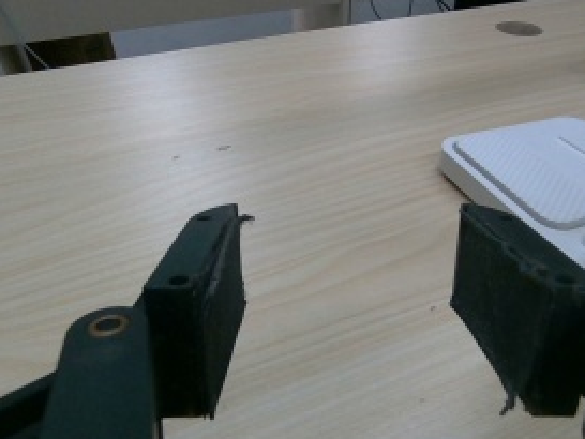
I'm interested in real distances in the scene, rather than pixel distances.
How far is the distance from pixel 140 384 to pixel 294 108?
1.077 feet

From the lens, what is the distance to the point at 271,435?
170 mm

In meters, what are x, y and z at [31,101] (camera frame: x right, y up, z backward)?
(-0.217, 0.098, -0.391)

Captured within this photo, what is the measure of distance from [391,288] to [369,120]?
6.51 inches

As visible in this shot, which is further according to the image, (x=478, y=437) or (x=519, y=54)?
(x=519, y=54)

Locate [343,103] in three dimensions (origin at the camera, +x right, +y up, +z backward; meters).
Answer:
(0.041, 0.093, -0.368)

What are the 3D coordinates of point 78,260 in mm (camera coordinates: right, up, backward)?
(-110, -21, -244)

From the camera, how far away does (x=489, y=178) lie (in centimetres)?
25.3

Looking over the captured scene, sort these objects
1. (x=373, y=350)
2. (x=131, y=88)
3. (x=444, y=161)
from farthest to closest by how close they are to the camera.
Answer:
(x=131, y=88) → (x=444, y=161) → (x=373, y=350)

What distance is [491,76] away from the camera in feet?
1.324

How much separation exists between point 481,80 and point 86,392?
1.359ft

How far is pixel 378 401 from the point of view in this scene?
178 millimetres

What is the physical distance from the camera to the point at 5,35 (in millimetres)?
1429

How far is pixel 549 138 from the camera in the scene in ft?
0.950

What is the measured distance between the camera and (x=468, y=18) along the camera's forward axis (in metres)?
0.528

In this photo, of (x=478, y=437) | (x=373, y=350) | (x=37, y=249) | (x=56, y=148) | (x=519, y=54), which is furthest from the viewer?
(x=519, y=54)

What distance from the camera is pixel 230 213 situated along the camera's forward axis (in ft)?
0.320

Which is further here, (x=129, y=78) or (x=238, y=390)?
(x=129, y=78)

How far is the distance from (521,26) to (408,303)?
1.430 ft

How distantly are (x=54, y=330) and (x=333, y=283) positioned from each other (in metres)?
0.126

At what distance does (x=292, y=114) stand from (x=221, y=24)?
92.01 inches

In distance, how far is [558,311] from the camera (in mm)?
69
